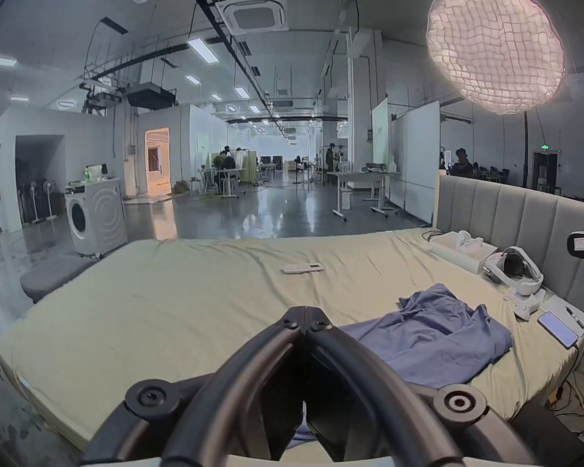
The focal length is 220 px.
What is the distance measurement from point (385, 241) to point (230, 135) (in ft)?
22.359

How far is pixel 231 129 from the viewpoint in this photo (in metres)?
6.556

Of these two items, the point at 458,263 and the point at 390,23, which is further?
the point at 390,23

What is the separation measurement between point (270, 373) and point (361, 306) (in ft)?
2.013

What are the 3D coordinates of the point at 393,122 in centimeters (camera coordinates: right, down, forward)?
(200.0, -219.0, 374.4)

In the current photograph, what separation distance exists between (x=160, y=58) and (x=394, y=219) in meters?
7.767

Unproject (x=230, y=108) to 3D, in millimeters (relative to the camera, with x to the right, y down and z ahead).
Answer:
(-2140, -4104, 6545)

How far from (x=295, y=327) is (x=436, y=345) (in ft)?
1.693

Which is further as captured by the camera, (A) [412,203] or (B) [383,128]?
(B) [383,128]

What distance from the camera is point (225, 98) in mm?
6388

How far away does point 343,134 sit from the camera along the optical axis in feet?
21.510

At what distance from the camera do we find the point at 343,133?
654.4 cm

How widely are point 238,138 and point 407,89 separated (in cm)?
559.1

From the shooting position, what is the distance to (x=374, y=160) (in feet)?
14.488

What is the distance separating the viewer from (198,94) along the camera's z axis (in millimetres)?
6188

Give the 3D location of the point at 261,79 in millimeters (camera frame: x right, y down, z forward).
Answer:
(-1161, -5177, 6387)

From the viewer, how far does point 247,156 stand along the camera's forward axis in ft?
21.186

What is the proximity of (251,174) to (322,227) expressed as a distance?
4.189m

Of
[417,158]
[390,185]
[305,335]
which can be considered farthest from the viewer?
[390,185]

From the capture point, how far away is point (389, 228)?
2.842 metres

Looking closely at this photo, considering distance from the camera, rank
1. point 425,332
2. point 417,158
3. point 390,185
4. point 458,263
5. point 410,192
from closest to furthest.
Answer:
point 425,332, point 458,263, point 417,158, point 410,192, point 390,185

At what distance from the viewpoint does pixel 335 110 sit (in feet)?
20.940
